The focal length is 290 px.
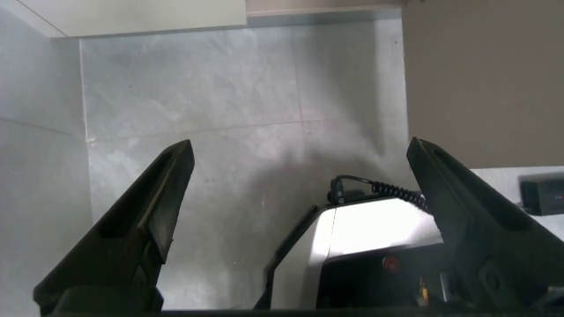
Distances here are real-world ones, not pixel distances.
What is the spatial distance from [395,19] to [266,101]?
1.344 ft

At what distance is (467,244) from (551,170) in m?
1.033

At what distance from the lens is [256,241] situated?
0.734 meters

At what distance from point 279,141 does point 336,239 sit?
0.323m

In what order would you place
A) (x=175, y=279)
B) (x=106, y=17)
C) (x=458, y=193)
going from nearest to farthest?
(x=458, y=193), (x=106, y=17), (x=175, y=279)

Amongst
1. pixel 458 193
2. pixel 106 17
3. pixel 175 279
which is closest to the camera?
pixel 458 193

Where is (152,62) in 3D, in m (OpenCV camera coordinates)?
(-0.326, -0.246, 0.724)

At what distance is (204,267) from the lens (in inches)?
28.23

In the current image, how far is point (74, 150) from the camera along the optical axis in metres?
0.647

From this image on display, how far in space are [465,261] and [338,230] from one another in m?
0.428

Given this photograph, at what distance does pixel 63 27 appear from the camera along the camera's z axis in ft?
1.830

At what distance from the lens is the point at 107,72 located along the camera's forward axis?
27.99 inches

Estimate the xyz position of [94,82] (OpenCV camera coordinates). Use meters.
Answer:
(-0.461, -0.193, 0.706)

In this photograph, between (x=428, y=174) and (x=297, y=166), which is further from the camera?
(x=297, y=166)

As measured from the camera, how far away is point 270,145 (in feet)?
2.458

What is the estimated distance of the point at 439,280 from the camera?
0.522m

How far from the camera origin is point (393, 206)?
0.513 m

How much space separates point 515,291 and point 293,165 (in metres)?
0.679

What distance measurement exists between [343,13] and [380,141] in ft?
1.098

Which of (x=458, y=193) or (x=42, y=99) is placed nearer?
(x=458, y=193)

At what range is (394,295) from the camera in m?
0.511

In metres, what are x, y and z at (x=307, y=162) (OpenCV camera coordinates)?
(0.070, 0.005, 0.757)

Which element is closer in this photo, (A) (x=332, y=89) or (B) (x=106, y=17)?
(B) (x=106, y=17)
